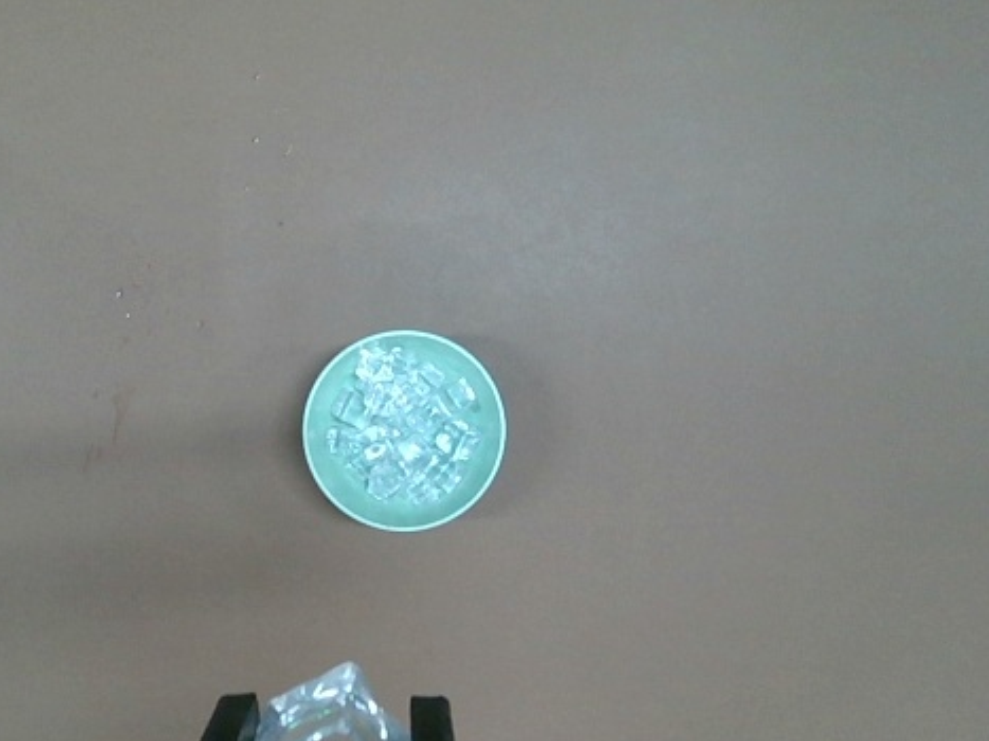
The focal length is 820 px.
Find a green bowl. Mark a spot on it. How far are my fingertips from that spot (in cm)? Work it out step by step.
Where the fingertips would meet: at (331, 739), depth: about 16.4 cm
Green bowl: at (335, 479), depth: about 56.8 cm
Forward = object depth - fingertip depth = 56.8 - 16.4 = 40.4 cm
Right of the fingertips: about -2.4 cm
Down from the fingertips: about -3.4 cm
Total distance = sqrt(forward^2 + right^2 + down^2) = sqrt(40.4^2 + (-2.4)^2 + (-3.4)^2) = 40.6 cm
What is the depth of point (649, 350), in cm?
58.8
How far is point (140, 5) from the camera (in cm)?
55.4
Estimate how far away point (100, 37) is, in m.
0.557
